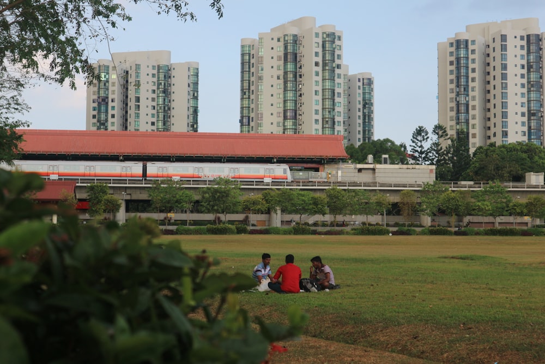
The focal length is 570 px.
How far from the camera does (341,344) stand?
9898 mm

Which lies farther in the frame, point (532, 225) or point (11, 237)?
point (532, 225)

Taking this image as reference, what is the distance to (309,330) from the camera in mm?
11133

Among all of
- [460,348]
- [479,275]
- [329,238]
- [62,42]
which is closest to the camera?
[460,348]

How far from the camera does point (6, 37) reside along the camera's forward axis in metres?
15.8

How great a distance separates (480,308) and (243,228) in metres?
44.6

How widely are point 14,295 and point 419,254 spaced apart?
3135cm

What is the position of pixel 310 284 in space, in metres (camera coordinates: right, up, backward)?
(1.00, -2.70, -15.20)

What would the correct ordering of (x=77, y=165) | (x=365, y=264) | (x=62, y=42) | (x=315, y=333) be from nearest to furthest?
1. (x=315, y=333)
2. (x=62, y=42)
3. (x=365, y=264)
4. (x=77, y=165)

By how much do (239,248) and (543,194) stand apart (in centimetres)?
5746

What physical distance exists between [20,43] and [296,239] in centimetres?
3369

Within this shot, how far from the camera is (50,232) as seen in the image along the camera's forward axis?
1836 mm

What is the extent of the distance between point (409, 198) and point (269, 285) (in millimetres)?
62317

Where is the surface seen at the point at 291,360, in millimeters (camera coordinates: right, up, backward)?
(286, -2715, -8734)

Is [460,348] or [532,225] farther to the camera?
[532,225]

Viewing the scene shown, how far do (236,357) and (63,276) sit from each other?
59 cm

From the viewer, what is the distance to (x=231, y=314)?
1.94m

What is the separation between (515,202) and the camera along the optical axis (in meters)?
68.2

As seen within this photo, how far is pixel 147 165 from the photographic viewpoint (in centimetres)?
7556

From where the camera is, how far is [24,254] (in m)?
2.02

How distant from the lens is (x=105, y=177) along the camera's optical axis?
73.4m

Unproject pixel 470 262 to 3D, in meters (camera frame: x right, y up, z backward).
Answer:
(8.95, -3.63, -25.98)

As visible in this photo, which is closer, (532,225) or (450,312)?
(450,312)
